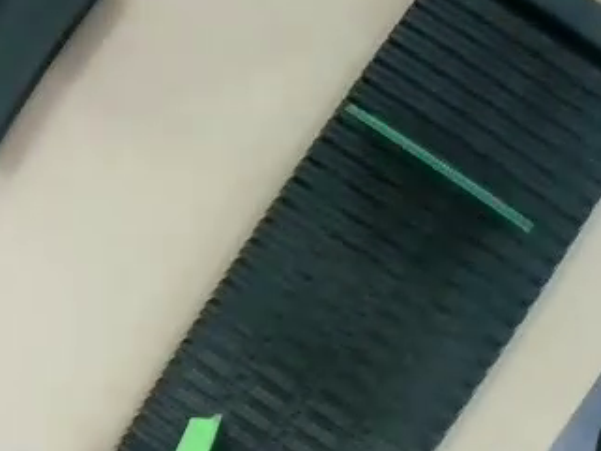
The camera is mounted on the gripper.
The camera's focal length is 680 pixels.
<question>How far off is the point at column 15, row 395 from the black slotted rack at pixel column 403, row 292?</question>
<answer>About 29.8 cm</answer>
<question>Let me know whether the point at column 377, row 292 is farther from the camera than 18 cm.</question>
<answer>Yes</answer>
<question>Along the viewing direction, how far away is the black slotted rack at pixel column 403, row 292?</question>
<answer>About 41.9 cm</answer>
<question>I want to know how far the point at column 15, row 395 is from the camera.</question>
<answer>About 46.5 cm</answer>
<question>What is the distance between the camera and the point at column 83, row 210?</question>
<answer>About 46.9 cm</answer>
